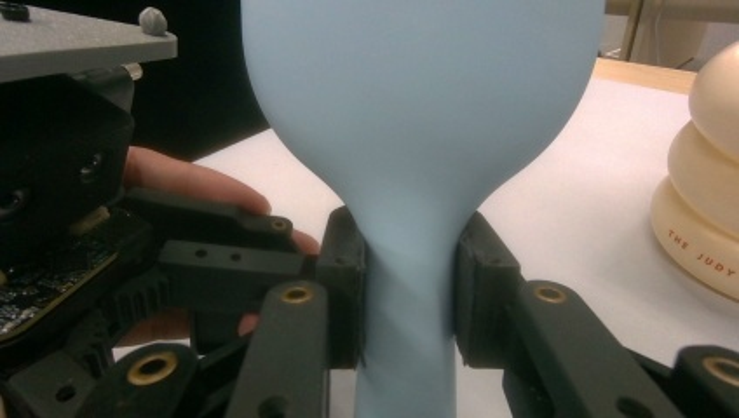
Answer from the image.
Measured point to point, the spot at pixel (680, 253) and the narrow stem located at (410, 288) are 17.7 centimetres apart.
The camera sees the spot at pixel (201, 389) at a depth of 5.8 centimetres.
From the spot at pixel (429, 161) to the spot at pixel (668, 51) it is 202.9 centimetres.
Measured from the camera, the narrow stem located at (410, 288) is 8.3 centimetres away.
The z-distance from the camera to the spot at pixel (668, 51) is 155.8 centimetres.
